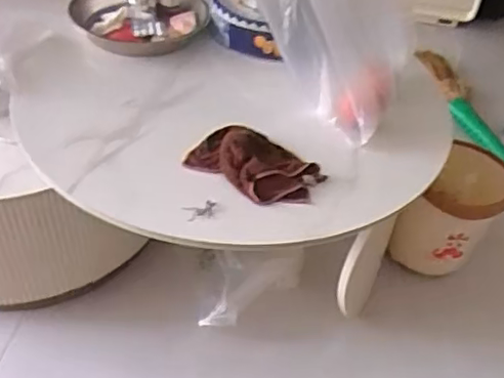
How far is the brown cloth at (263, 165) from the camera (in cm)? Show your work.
Opposite edges: (201, 141), (309, 197)
Actual size ≈ 19.4 cm
Size in the image = sqrt((309 - 201)^2 + (197 - 141)^2) = 122 px
Focal length ≈ 600 px
Depth = focal length * actual size / size in the image = 600 * 19.4 / 122 = 95.4 cm
